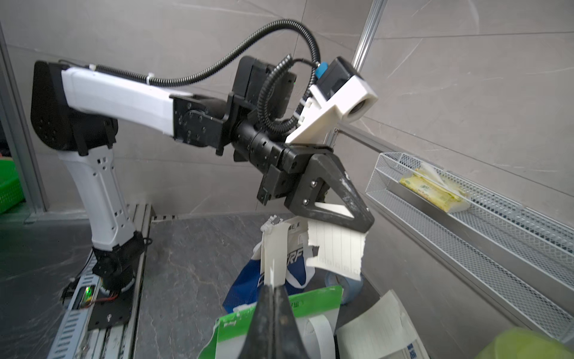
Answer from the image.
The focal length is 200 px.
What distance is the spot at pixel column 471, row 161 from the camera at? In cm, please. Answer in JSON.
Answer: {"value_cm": 50.4}
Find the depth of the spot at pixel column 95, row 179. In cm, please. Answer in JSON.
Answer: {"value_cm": 34.9}
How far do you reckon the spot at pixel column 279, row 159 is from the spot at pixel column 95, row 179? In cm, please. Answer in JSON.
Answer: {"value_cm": 35.6}
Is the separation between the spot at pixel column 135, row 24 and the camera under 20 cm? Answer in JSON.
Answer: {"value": false}
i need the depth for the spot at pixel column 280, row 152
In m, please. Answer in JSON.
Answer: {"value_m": 0.186}
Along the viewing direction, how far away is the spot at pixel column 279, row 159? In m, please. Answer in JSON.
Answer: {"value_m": 0.189}
